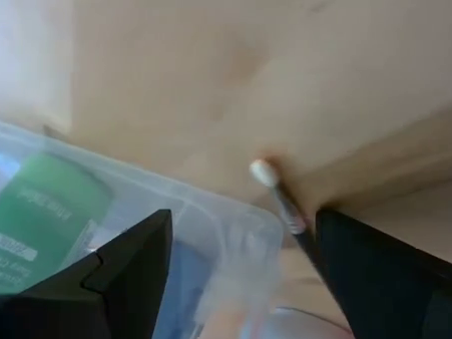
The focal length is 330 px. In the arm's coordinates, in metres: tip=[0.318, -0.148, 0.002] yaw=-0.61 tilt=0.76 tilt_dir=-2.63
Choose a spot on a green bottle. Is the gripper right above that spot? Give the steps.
Green bottle: pixel (22, 228)
Spot straight below the gripper: (265, 196)
Gap right in the picture ~ -0.091 m
Gap up in the picture ~ -0.028 m
Picture right, in the arm's axes = (cos(yaw), sin(yaw)) = (cos(-0.61), sin(-0.61)) = (0.820, -0.573)
Picture up, in the arm's axes = (-sin(yaw), cos(yaw)) = (0.573, 0.820)
Move = gap right * picture right + gap up * picture up = -0.091 * (0.820, -0.573) + (-0.028) * (0.573, 0.820) = (-0.091, 0.029) m
New position = tip + move = (0.318, -0.148) + (-0.091, 0.029) = (0.227, -0.119) m
Distance to move = sqrt((-0.091)**2 + 0.029**2) = 0.096 m
Lined up (within 0.02 m)? 0.096 >= 0.02, so no
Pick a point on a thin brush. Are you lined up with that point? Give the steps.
Thin brush: pixel (293, 217)
Spot straight below the gripper: (265, 196)
Gap right in the picture ~ 0.012 m
Gap up in the picture ~ -0.004 m
Picture right, in the arm's axes = (cos(yaw), sin(yaw)) = (cos(-0.61), sin(-0.61)) = (0.820, -0.573)
Picture up, in the arm's axes = (-sin(yaw), cos(yaw)) = (0.573, 0.820)
Move = gap right * picture right + gap up * picture up = 0.012 * (0.820, -0.573) + (-0.004) * (0.573, 0.820) = (0.008, -0.010) m
New position = tip + move = (0.318, -0.148) + (0.008, -0.010) = (0.326, -0.158) m
Distance to move = sqrt(0.008**2 + (-0.010)**2) = 0.013 m
Lined up (within 0.02 m)? 0.013 < 0.02, so yes
